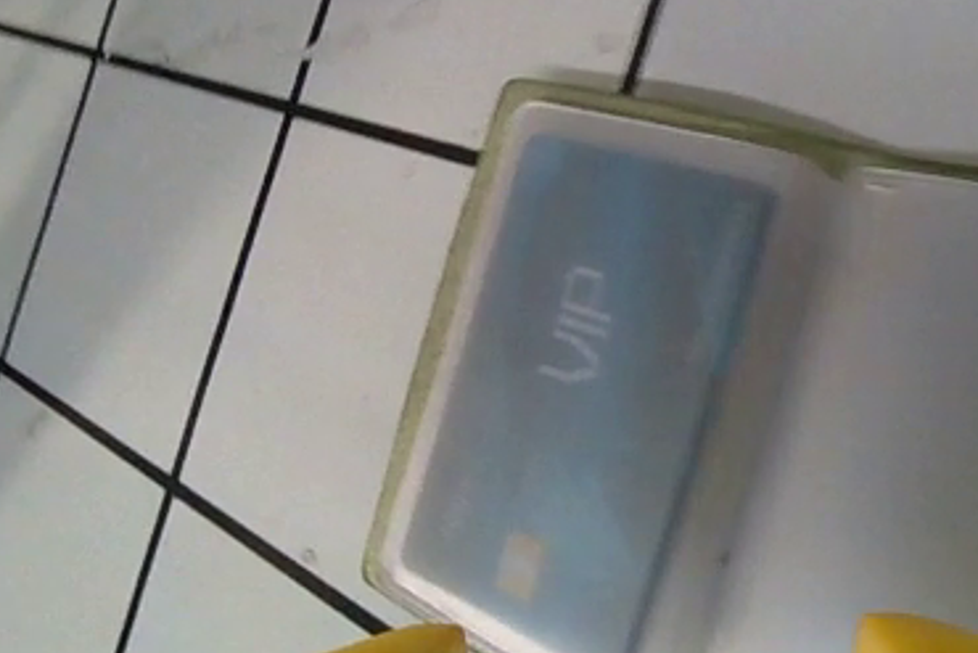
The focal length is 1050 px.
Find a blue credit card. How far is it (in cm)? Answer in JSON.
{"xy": [601, 334], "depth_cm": 18.3}
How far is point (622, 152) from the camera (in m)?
0.186
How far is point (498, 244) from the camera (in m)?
0.197
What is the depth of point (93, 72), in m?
0.317
